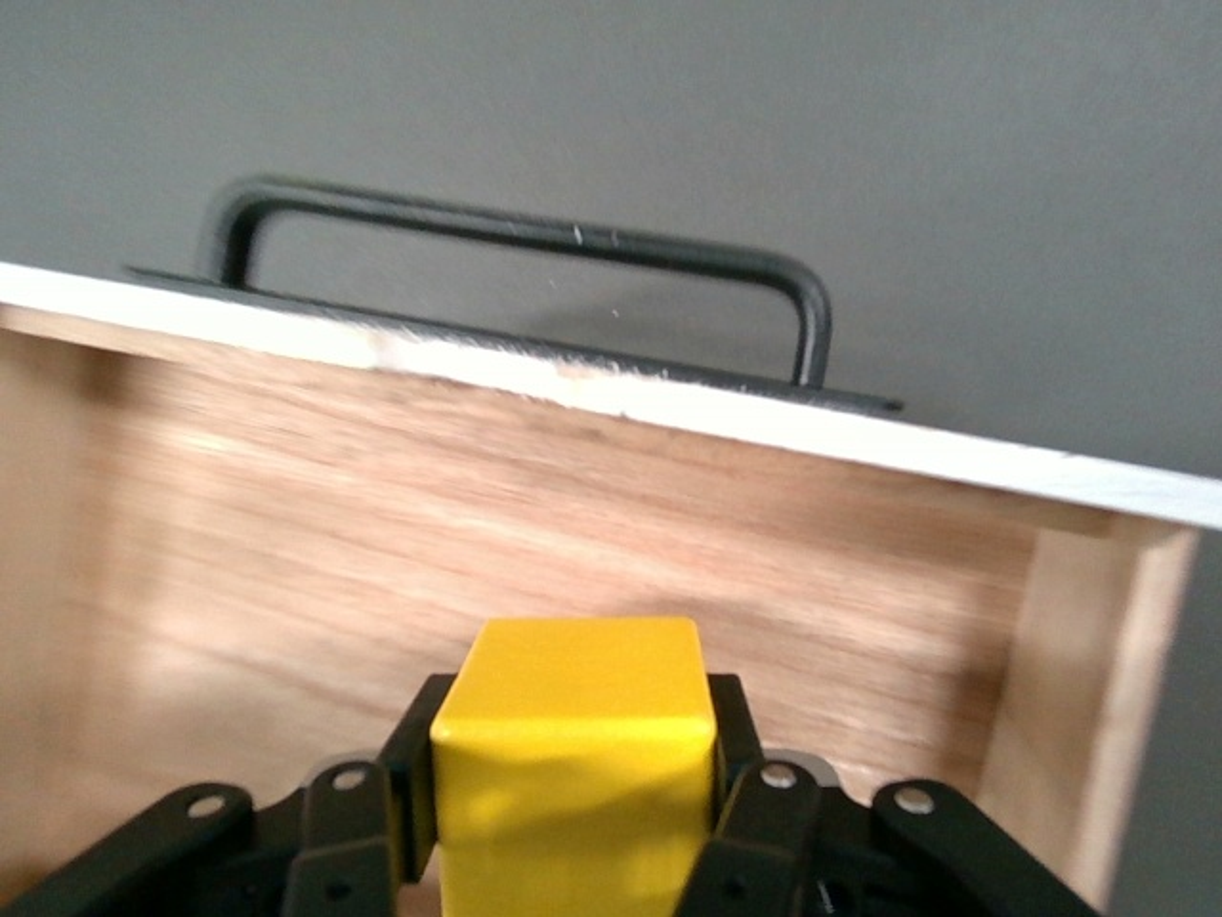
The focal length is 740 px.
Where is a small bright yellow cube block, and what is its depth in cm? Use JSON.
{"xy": [575, 726], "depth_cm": 12.5}
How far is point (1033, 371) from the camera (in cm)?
30.9
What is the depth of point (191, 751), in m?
0.244
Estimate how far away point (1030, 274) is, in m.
0.304
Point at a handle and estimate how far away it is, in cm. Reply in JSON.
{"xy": [249, 201], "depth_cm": 20.8}
